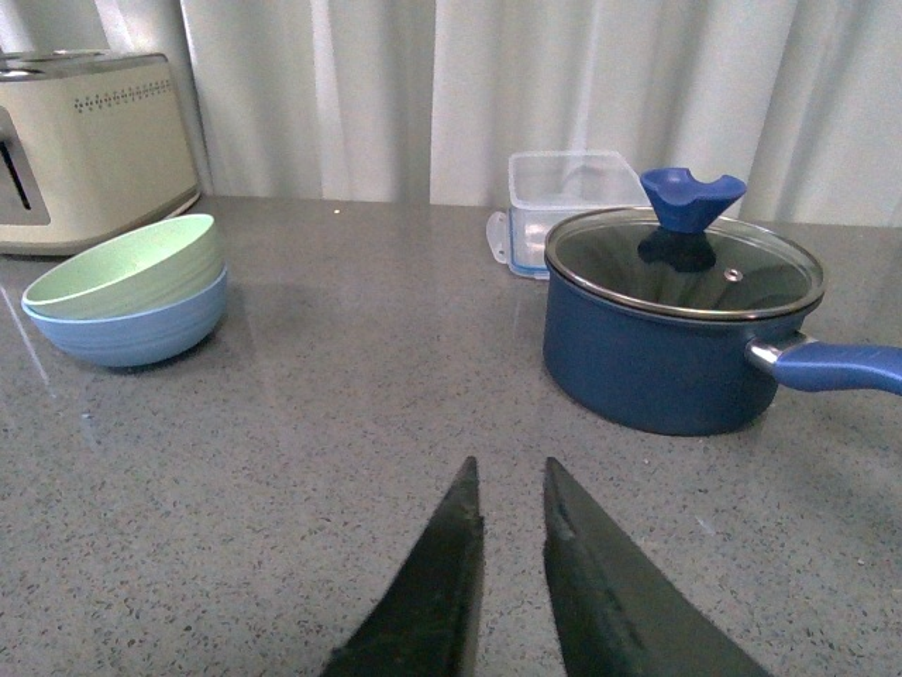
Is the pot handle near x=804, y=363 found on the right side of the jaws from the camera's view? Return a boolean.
true
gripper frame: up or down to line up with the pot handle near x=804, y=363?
Move the gripper down.
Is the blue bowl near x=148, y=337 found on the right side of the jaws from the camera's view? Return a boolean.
false
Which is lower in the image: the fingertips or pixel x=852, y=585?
Pixel x=852, y=585 is lower in the image.
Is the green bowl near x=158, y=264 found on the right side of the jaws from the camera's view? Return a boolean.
false
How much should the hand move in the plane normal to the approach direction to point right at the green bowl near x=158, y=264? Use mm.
Shift 195 mm left and 63 mm down.
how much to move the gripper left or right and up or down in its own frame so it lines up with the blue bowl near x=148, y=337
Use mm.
You'd move 212 mm left and 113 mm down.
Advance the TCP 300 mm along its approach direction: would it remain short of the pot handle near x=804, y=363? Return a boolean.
false
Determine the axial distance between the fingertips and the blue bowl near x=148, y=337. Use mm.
That'd be 250 mm.
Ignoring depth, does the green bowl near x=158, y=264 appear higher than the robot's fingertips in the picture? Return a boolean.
True.
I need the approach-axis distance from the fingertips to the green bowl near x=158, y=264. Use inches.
Approx. 10.1 in.
